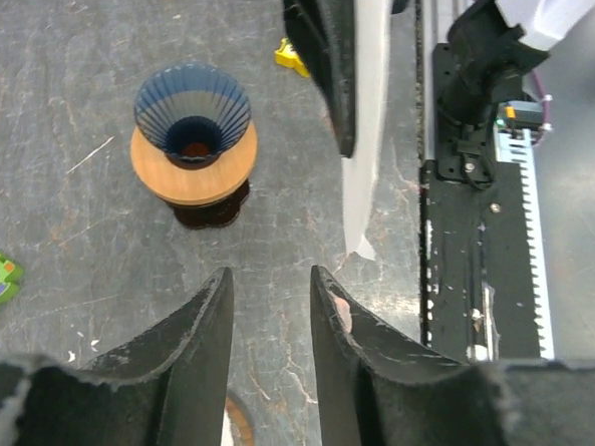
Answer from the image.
Please give distance of the spot at pixel (23, 126) from the spot at pixel (105, 169).
A: 12 centimetres B: 26 centimetres

A

How far from the spot at pixel (33, 139) is the spot at pixel (208, 321)?
A: 52 centimetres B: 78 centimetres C: 34 centimetres

A

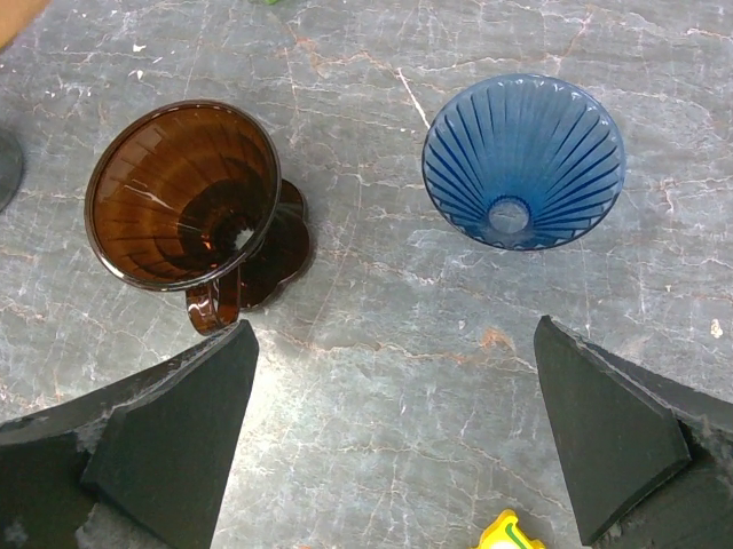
Please give distance of the spot at pixel (182, 295) from the spot at pixel (443, 44).
A: 44 centimetres B: 25 centimetres C: 137 centimetres D: 78 centimetres

B

How far from the spot at pixel (403, 240) is the spot at pixel (629, 508)?
A: 44 centimetres B: 82 centimetres C: 24 centimetres

C

